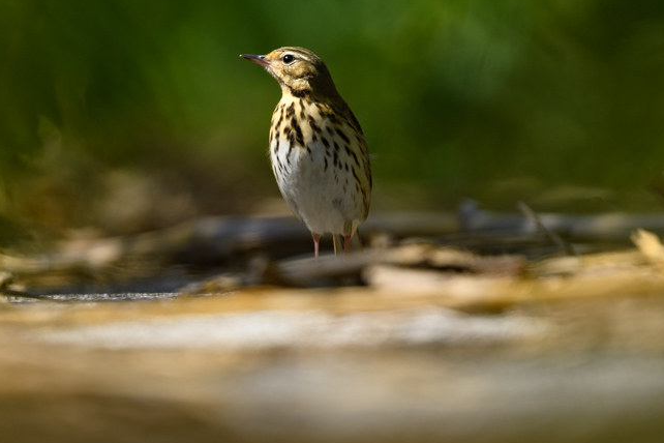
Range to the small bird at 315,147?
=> Roughly 98.2 centimeters
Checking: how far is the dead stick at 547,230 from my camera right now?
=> Roughly 83.8 centimeters
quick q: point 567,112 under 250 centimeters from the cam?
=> Yes
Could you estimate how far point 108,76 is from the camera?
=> Roughly 97.8 centimeters
